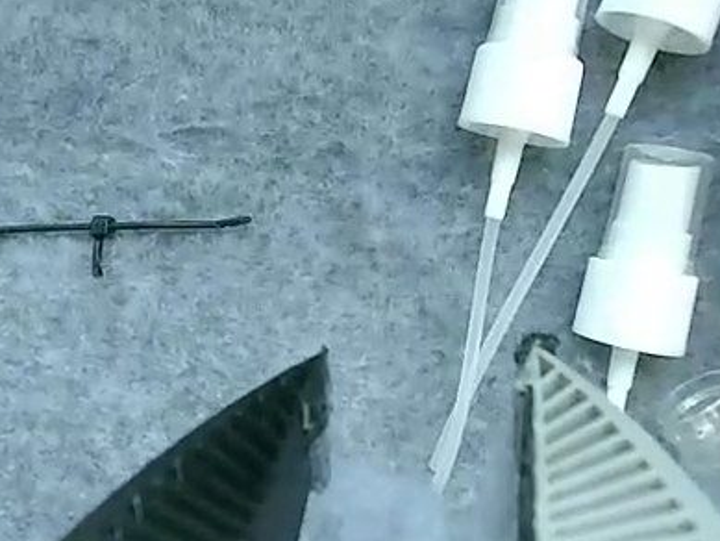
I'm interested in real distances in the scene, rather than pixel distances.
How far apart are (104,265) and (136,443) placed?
4.3 cm

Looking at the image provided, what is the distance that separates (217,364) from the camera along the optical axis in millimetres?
195

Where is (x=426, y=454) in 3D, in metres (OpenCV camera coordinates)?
(0.015, 0.042, 0.193)

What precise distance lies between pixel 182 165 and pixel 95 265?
31mm

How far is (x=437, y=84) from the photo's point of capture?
0.597 ft

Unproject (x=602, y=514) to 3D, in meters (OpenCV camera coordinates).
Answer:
(0.027, 0.027, 0.095)

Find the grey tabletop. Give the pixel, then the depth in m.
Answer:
(43,0), 0.187 m

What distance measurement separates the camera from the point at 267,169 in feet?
0.616

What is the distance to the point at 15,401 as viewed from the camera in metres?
0.201

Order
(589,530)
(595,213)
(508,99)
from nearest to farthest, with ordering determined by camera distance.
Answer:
(589,530), (508,99), (595,213)

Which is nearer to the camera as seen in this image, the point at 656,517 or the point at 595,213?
the point at 656,517

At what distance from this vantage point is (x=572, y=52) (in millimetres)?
165

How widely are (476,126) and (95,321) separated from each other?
0.099 m

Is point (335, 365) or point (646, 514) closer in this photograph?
point (646, 514)

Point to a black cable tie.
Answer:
[102,226]

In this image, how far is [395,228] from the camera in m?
0.187

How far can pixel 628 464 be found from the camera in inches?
4.05

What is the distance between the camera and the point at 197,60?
186mm
